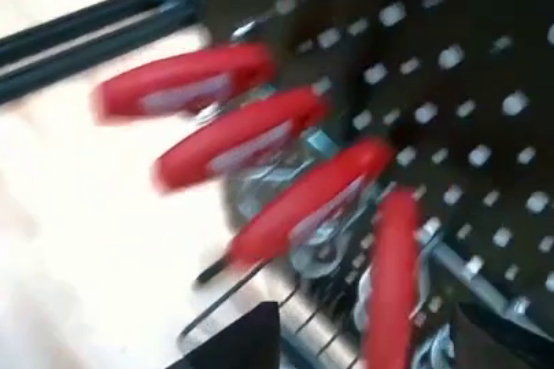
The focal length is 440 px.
Of the two objects the red handle seen at (248, 136) and the red key seen at (394, 257), the farther one from the fingertips is the red handle.
the on-screen vertical direction for getting the red-handled screwdriver seen at (324, 192) to the red handle seen at (248, 136) is up
From the jaws, the red-handled screwdriver seen at (324, 192) is off to the left as seen in the photo.
